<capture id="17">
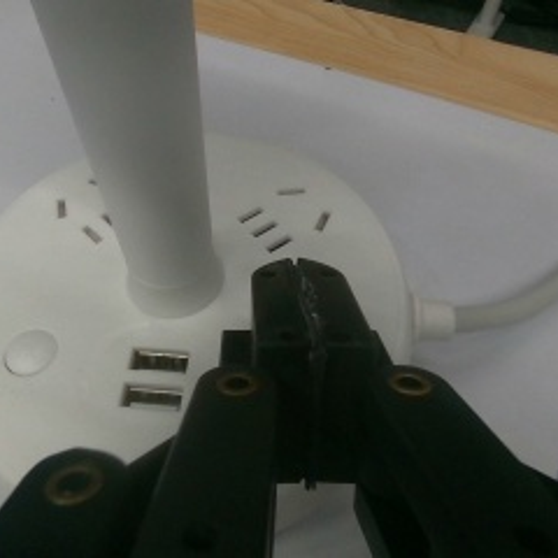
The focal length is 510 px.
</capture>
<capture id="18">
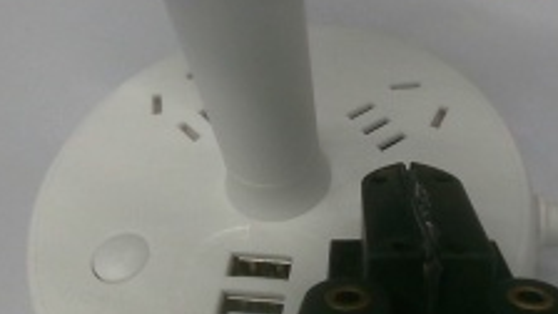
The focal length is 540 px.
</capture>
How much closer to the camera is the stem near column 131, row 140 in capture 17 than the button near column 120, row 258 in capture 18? 3.2 centimetres.
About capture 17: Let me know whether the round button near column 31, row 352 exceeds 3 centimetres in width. No.
